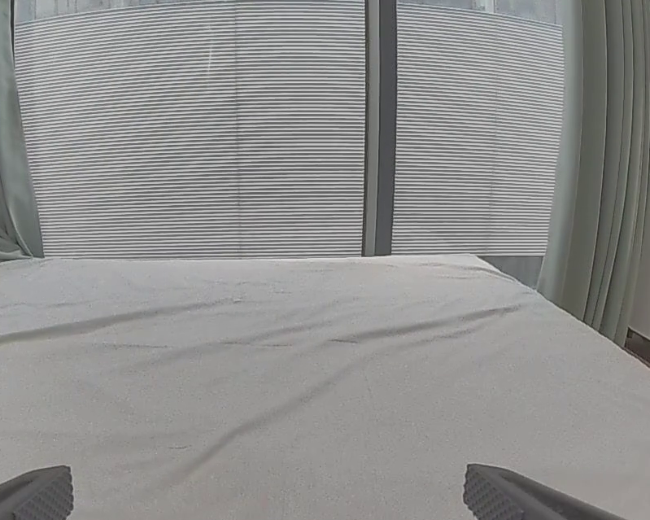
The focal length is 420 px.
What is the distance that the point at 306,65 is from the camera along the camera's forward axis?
4.828ft

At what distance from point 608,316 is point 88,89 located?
87.63 inches

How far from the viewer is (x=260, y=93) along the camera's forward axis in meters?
1.468

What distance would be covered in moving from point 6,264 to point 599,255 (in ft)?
7.338

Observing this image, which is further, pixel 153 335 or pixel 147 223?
pixel 147 223

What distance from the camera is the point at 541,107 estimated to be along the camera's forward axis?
1.514 metres

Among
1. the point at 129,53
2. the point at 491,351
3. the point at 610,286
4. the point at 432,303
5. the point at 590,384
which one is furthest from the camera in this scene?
the point at 610,286

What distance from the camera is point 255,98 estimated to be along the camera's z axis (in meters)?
1.469

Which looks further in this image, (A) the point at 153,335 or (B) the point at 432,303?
(B) the point at 432,303

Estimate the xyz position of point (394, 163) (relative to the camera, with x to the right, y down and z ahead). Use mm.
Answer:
(251, -341, 1482)

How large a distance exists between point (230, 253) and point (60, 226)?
0.683 m

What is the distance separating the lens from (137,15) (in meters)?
1.311

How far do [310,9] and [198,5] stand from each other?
410 millimetres

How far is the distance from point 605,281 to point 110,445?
69.73 inches

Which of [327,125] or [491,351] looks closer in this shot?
[491,351]

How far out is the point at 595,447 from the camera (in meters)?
0.519

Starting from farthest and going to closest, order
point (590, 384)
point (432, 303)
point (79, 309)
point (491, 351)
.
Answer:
1. point (432, 303)
2. point (79, 309)
3. point (491, 351)
4. point (590, 384)

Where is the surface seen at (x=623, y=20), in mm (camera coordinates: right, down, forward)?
(1168, -896, 1320)

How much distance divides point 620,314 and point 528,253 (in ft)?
1.607

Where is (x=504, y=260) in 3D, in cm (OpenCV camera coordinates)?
(71.5, 0.3, 163.3)

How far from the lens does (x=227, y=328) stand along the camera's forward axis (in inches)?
34.65

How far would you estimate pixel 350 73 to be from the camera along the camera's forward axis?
4.936 feet

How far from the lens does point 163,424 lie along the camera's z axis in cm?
55.3
